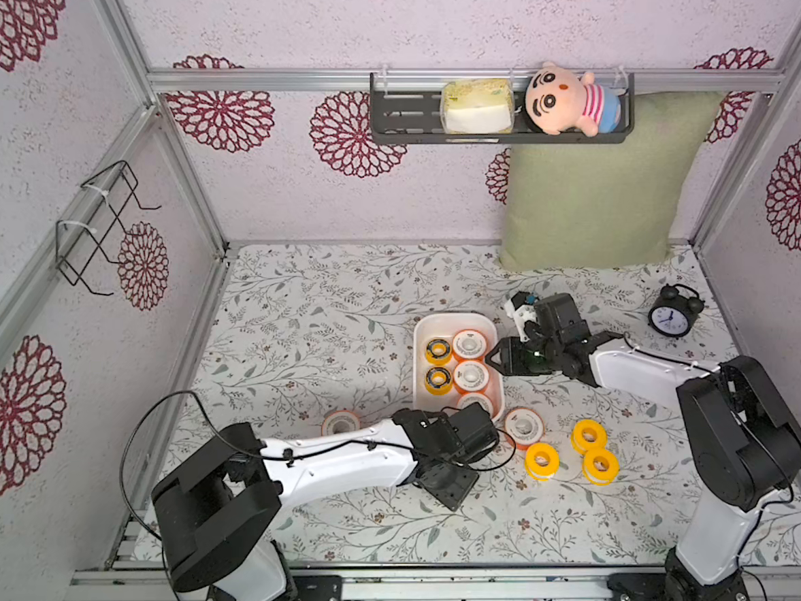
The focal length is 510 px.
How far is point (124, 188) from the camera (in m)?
0.863
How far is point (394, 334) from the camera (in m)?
1.074
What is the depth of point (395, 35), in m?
0.912
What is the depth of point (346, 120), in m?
1.037
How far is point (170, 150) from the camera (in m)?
1.038
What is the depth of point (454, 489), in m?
0.744
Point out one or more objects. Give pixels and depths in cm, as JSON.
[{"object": "plush doll", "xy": [559, 100], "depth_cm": 85.9}, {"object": "black alarm clock", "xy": [676, 307], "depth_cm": 101.8}, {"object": "green pillow", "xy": [569, 205], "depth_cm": 103.2}, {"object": "yellow green sponge pack", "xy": [469, 106], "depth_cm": 92.3}, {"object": "yellow tape roll top", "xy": [587, 434], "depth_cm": 91.7}]
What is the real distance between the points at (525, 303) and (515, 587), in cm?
45.2
